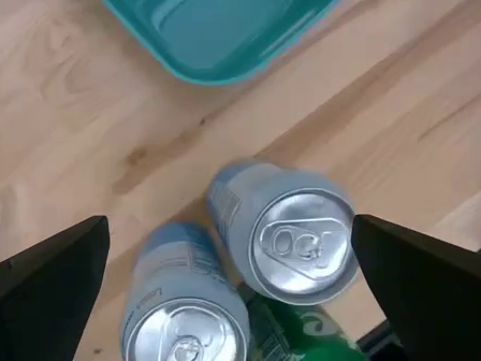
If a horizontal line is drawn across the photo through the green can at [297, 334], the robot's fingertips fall above it.
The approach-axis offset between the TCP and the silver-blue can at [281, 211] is 2.0 inches.
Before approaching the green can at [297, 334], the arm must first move 1.8 inches to the right and 3.9 inches down.
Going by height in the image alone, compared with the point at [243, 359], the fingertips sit higher.
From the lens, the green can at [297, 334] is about 7.7 inches away.
